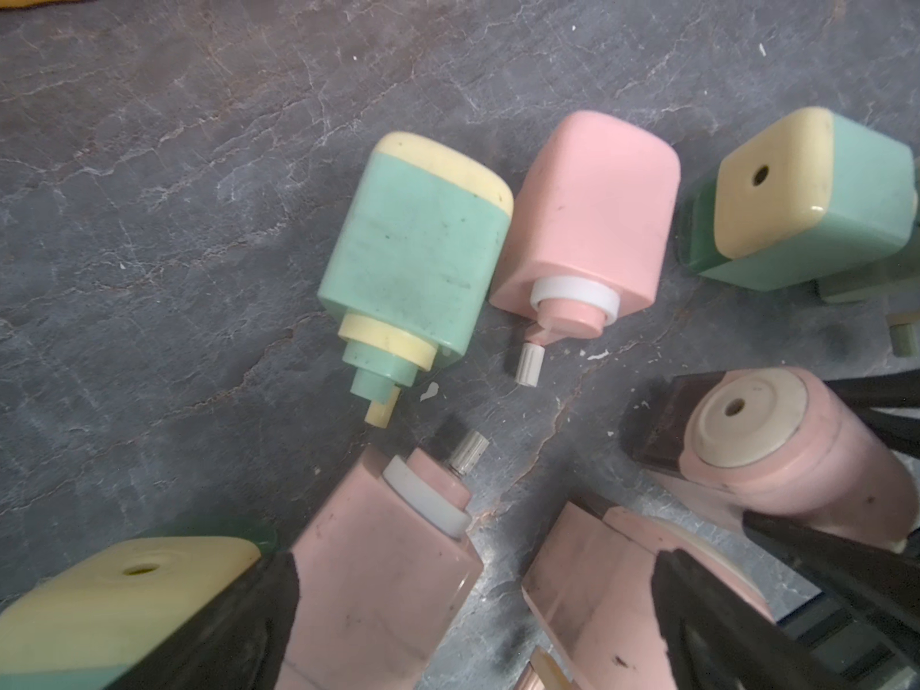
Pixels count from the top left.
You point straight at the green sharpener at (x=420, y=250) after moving 1.7 centimeters left and 5.8 centimeters up.
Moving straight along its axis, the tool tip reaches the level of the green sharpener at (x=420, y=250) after 6.4 centimeters.
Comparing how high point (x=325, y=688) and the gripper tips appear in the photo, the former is lower.
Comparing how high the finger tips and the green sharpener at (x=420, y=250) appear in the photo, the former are lower.
